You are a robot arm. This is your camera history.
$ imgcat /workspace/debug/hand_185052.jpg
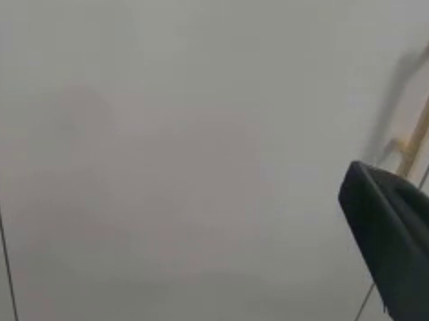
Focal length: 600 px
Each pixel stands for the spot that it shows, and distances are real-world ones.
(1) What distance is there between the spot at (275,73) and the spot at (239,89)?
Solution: about 0.029 meters
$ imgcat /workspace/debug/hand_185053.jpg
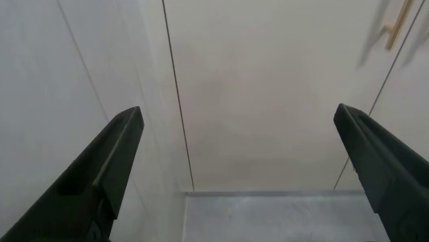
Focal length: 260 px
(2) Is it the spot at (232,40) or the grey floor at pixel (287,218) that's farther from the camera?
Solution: the grey floor at pixel (287,218)
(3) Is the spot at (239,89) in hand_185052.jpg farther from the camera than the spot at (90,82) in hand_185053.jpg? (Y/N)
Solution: Y
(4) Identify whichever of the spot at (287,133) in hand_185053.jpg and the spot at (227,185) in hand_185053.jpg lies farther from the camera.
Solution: the spot at (227,185) in hand_185053.jpg
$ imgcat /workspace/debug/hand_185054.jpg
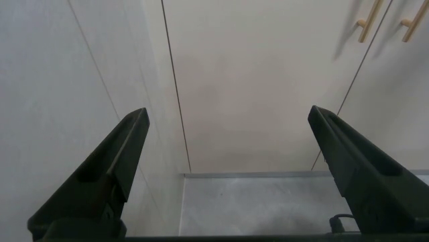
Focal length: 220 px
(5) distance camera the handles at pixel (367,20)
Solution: about 0.377 meters
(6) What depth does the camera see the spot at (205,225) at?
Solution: about 0.676 meters
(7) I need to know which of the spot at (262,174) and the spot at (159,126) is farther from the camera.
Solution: the spot at (262,174)
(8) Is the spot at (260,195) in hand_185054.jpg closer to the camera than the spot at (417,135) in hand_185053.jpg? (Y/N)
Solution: N
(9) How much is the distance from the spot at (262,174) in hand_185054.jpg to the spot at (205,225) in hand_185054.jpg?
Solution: about 0.276 meters
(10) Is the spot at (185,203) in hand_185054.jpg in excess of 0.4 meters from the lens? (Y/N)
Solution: Y
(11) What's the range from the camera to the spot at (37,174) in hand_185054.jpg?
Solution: about 0.149 meters
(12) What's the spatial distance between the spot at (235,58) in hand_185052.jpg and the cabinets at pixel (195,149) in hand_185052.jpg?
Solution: about 0.087 meters
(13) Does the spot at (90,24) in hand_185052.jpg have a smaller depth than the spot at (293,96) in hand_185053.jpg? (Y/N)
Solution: Y
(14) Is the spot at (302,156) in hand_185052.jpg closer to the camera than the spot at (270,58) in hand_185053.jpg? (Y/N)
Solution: N
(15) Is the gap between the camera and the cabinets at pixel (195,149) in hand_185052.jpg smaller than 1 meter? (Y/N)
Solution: Y
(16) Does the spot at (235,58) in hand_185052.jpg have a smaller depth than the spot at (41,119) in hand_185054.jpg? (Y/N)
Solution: N
